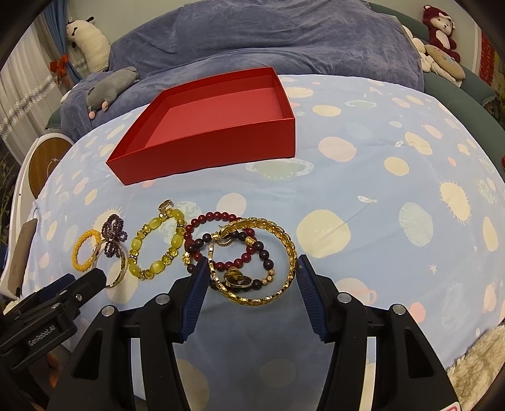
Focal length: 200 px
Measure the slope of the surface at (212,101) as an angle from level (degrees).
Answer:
around 3°
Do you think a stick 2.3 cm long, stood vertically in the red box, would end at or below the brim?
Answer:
yep
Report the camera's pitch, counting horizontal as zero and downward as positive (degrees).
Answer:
around 53°
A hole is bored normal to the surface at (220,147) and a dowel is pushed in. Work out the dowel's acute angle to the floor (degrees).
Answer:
around 1°
